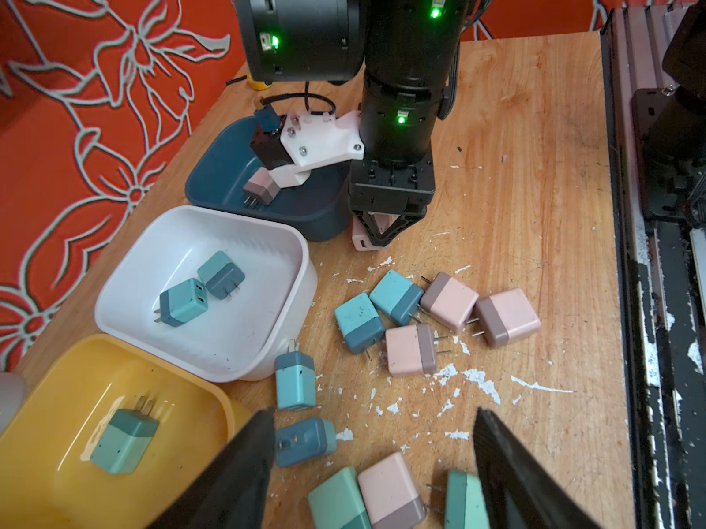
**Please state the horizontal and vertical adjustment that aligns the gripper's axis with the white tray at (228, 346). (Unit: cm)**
16.6 left, 15.9 down

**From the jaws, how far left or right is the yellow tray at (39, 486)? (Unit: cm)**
33.6 left

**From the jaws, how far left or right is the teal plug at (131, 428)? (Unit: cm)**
24.0 left

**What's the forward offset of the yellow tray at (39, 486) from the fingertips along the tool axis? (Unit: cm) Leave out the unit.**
10.9

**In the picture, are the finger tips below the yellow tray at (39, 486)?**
no

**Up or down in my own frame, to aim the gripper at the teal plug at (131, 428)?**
down

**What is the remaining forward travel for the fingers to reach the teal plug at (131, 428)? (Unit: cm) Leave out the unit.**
13.0

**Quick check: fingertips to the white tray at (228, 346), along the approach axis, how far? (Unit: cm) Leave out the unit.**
20.5

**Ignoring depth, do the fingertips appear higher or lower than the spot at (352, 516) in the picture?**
higher

